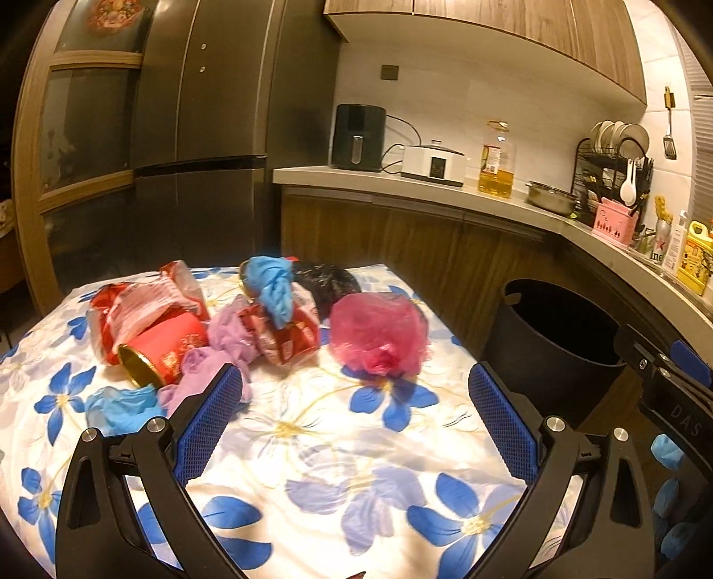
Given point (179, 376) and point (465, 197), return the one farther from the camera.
Point (465, 197) is the more distant one.
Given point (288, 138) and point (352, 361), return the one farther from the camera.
Point (288, 138) is the more distant one.
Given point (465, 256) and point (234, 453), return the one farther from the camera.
Point (465, 256) is the more distant one.
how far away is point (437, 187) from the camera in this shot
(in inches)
It's roughly 29.9 in from the lens.
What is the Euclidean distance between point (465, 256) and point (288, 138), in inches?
~29.6 in
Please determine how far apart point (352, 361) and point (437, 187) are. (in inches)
Close to 26.2 in.
